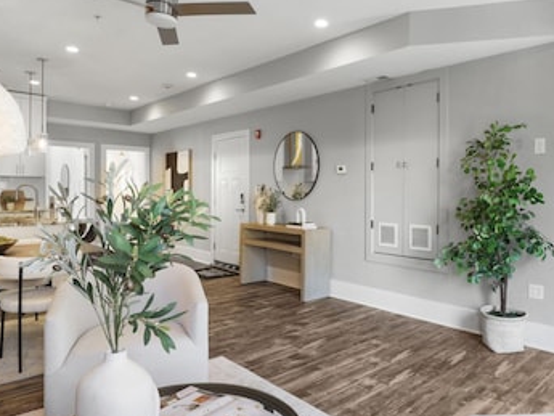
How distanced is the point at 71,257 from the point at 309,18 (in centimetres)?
302

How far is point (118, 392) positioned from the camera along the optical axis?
4.07 ft

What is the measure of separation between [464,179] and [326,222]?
6.25 feet

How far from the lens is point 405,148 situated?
168 inches

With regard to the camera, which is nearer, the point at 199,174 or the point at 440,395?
the point at 440,395

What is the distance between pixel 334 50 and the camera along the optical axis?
405 cm

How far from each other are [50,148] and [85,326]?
6.29 metres

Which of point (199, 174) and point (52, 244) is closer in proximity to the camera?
point (52, 244)

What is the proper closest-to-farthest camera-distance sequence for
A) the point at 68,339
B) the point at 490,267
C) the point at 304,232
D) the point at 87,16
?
the point at 68,339, the point at 490,267, the point at 87,16, the point at 304,232

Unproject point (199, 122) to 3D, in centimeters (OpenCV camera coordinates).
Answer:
(-125, -148, 763)

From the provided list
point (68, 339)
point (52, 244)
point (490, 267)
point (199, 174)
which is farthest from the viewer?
point (199, 174)

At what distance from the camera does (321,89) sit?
4.90 metres

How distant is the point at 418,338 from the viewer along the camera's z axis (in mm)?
3619

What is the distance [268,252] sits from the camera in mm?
5971

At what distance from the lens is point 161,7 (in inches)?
110

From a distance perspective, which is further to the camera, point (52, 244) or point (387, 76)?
point (387, 76)

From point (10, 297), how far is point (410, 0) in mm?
3654

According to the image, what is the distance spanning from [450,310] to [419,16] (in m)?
2.62

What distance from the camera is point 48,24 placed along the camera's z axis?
13.4ft

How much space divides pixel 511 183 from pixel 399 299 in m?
1.76

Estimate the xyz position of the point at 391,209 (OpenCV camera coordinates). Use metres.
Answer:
(1.24, 0.01, 4.47)

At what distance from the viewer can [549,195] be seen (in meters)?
3.17

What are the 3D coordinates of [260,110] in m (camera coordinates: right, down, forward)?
(-0.18, -1.41, 6.22)
